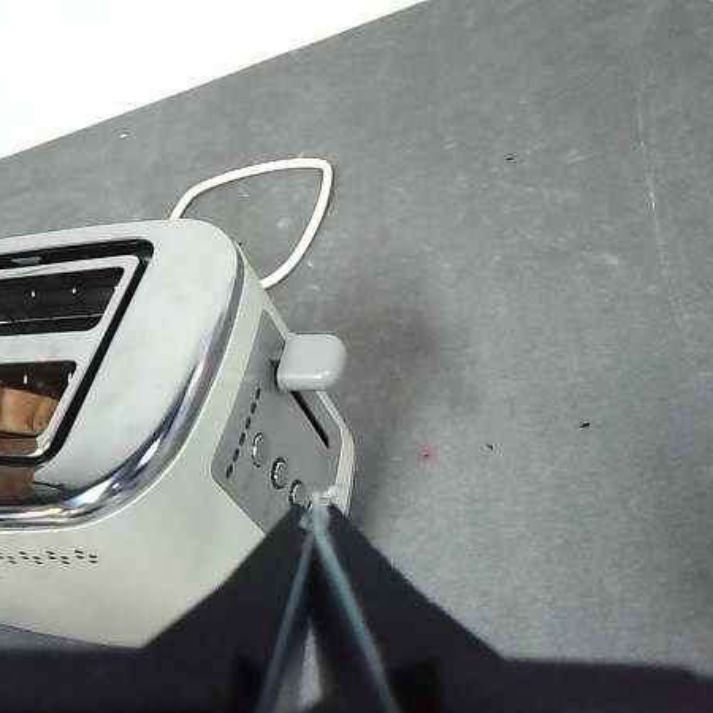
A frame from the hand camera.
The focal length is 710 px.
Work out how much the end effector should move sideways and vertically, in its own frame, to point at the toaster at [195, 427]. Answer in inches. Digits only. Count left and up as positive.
(+1.9, -1.5)

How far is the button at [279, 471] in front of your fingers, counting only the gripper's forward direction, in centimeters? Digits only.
16.4

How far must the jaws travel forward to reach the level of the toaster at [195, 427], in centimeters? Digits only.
12.2

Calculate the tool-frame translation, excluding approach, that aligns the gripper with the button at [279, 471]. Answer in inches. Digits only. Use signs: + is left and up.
(+0.8, -3.2)

